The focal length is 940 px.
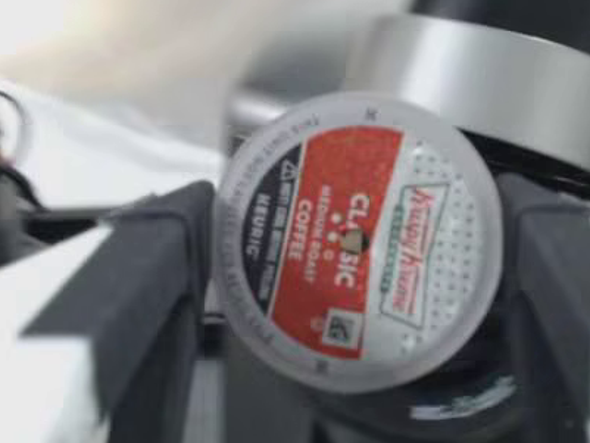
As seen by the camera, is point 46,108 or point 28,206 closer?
point 28,206

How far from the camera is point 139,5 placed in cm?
95.6

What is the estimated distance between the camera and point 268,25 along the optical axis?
93.9 centimetres

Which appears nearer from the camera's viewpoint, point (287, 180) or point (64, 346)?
point (64, 346)

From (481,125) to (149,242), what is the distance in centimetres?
18.7

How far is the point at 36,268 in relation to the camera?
0.088m

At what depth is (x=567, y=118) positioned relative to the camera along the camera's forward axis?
0.890 feet

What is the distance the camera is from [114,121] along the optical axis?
1.018m

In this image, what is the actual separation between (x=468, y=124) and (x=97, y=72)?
2.589ft

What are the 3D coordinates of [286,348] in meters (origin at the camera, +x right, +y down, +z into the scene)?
(-0.001, 0.016, 0.122)

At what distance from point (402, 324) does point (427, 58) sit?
17.2 cm

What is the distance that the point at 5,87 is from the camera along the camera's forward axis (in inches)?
40.86

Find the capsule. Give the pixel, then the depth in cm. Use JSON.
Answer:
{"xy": [358, 240], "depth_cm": 12.1}

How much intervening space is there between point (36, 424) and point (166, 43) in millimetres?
933

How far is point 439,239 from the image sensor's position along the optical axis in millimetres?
118

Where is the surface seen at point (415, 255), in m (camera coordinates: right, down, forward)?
(0.015, 0.004, 0.119)

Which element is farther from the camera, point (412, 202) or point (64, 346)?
point (412, 202)

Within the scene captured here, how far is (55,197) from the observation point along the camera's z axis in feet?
2.852
